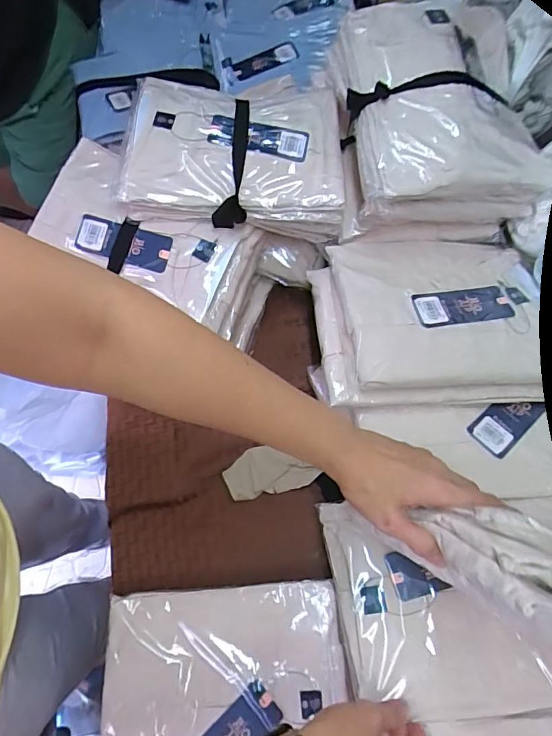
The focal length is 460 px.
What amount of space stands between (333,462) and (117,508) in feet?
1.239

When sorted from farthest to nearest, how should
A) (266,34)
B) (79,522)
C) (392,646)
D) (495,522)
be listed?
(266,34), (79,522), (392,646), (495,522)

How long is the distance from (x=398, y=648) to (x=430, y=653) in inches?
1.23

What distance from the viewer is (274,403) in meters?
0.340

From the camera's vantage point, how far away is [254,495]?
631 millimetres

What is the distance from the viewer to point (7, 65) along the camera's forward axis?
81.3cm

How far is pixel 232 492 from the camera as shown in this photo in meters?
0.633

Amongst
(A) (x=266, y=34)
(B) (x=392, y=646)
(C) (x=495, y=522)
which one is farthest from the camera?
(A) (x=266, y=34)

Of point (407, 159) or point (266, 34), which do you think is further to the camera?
point (266, 34)

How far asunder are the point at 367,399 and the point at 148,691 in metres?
0.399

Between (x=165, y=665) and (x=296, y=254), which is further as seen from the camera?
(x=296, y=254)

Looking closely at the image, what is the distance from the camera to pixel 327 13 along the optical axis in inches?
36.40

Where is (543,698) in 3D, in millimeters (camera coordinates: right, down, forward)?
(246, 305, 446)

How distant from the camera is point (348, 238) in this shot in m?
0.613

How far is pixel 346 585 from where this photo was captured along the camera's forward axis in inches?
19.69

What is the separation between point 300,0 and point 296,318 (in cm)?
72.8

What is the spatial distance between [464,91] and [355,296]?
0.264 metres

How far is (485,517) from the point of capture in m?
0.348

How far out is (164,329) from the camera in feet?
0.995

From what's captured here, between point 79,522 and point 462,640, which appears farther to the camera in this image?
point 79,522

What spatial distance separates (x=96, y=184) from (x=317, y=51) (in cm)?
52.4

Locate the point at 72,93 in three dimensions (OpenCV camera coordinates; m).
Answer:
(-0.399, -0.538, 0.877)

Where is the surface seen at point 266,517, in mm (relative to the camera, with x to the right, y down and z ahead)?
(-14, 202, 628)
